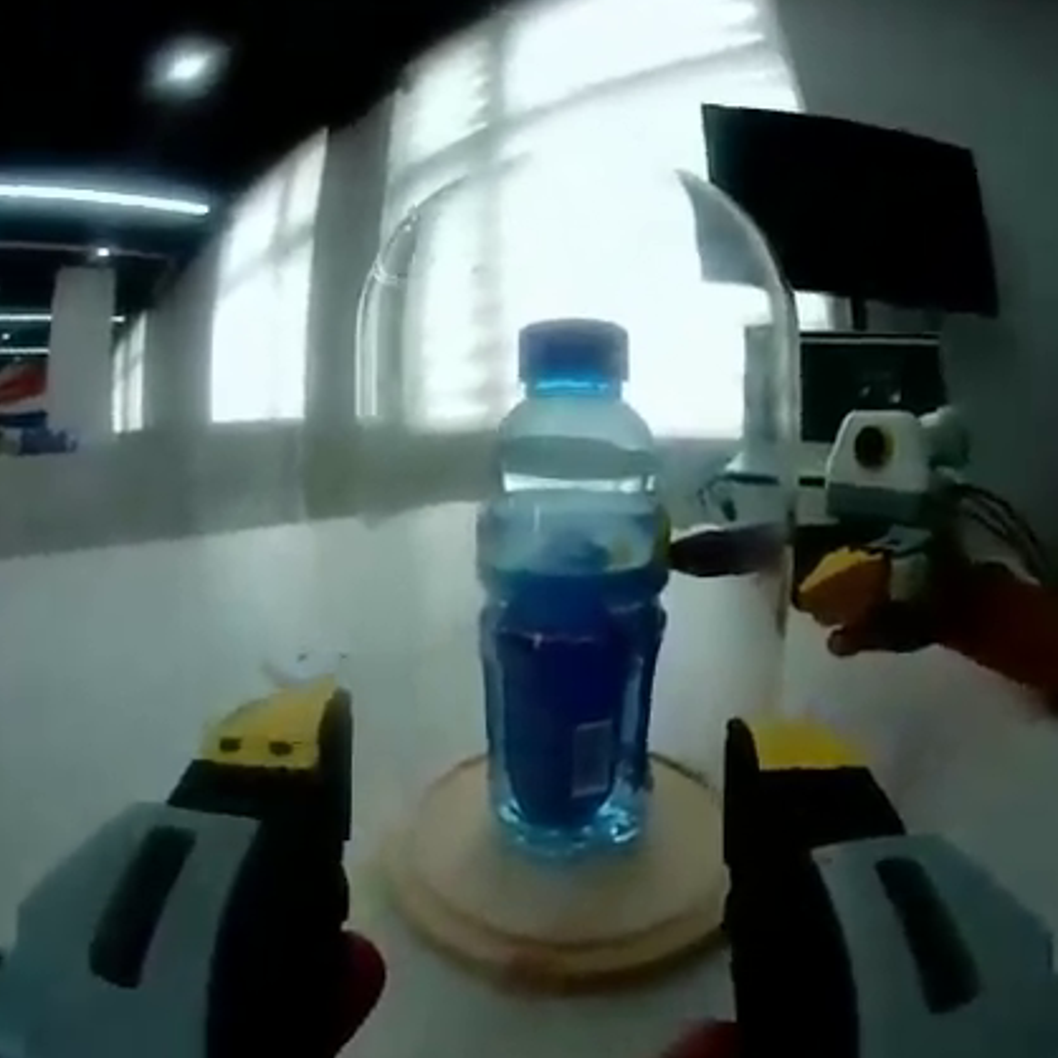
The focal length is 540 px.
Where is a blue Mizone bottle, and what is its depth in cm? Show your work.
Position in the image: (573, 535)
Edges: (484, 588), (661, 588)
Apparent size = 661 − 484 = 177 px
True size ≈ 5.9 cm
Distance from the camera = focal length × true size ÷ apparent size = 540 × 5.9 ÷ 177 = 18.0 cm
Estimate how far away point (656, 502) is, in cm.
17.6
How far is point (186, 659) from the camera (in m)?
0.398
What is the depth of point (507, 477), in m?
0.179
